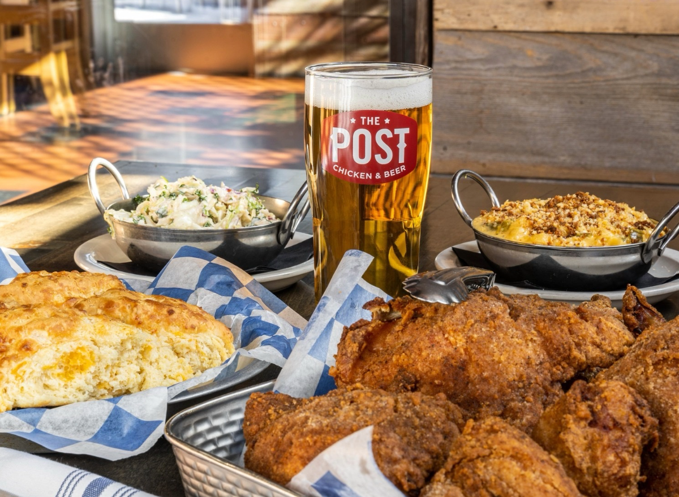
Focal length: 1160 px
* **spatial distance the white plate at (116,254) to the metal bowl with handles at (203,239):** 0.116 meters
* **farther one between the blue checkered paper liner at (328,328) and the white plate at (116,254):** The white plate
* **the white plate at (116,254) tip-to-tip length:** 0.179 meters
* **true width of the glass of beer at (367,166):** 0.083 meters
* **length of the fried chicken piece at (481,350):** 0.151 meters
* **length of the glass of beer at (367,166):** 0.150 meters
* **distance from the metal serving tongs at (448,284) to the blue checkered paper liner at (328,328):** 0.082 meters
